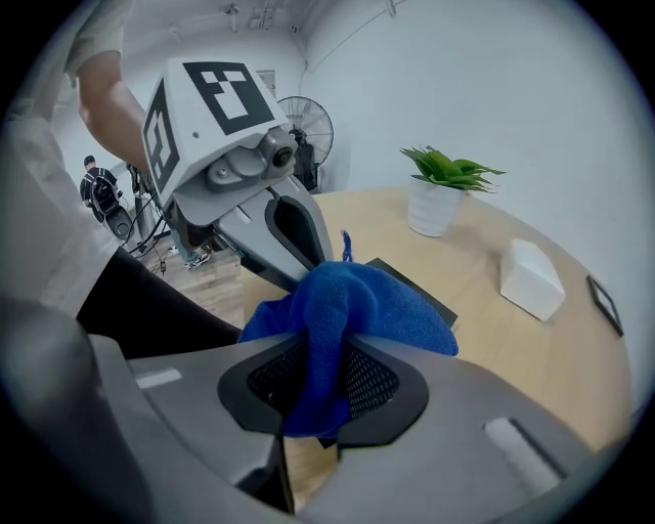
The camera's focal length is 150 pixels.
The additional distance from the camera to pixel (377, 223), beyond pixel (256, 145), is 21.1 centimeters.
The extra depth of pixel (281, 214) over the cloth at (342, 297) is 3.3 centimeters.
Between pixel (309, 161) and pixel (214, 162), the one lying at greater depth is pixel (309, 161).
